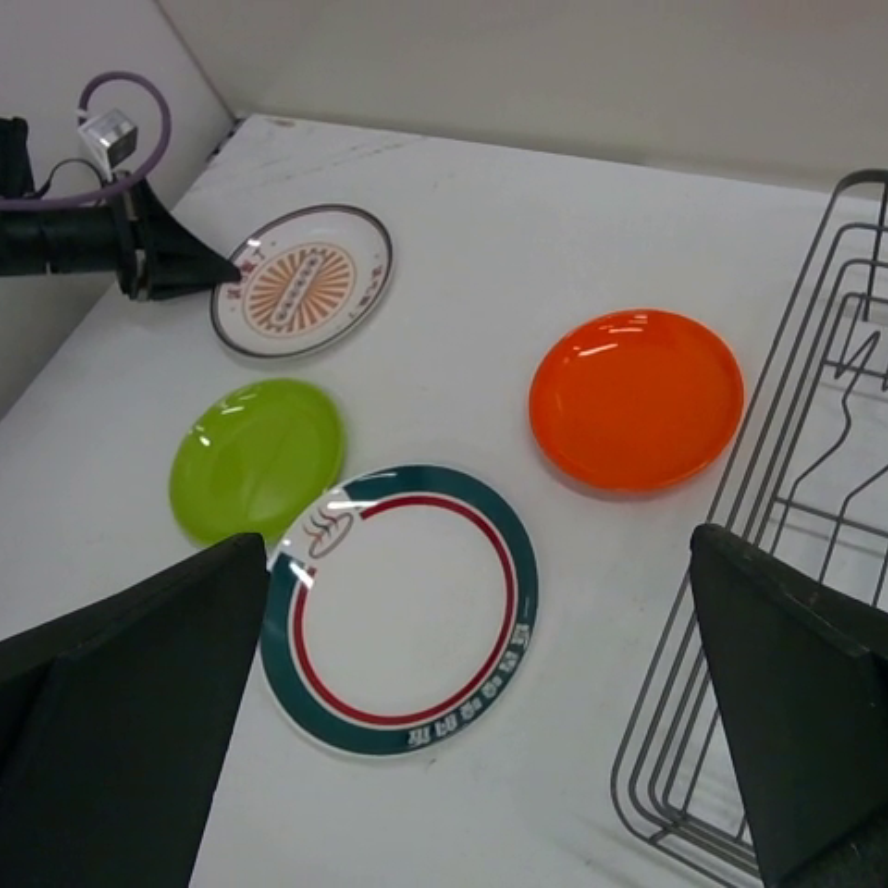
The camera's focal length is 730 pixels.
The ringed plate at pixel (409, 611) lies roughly 361 mm from the fingertips.
